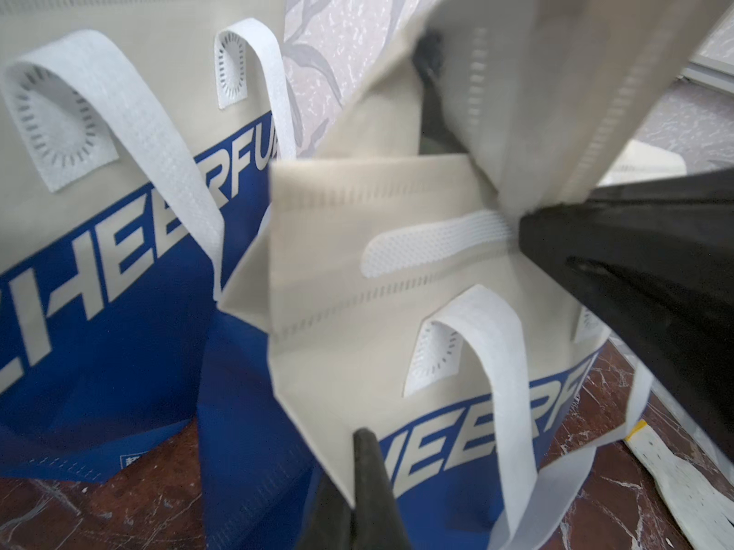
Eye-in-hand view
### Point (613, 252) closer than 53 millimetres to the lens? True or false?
False

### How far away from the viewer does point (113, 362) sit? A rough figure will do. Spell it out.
One hundred twenty-seven millimetres

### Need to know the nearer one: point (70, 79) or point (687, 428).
Point (70, 79)

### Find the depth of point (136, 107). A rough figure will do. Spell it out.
Eighty-six millimetres

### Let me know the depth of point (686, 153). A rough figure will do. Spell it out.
Five hundred seventy-three millimetres

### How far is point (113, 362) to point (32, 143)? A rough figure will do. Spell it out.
Eighty-six millimetres

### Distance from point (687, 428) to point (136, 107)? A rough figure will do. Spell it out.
Seven hundred twenty-eight millimetres

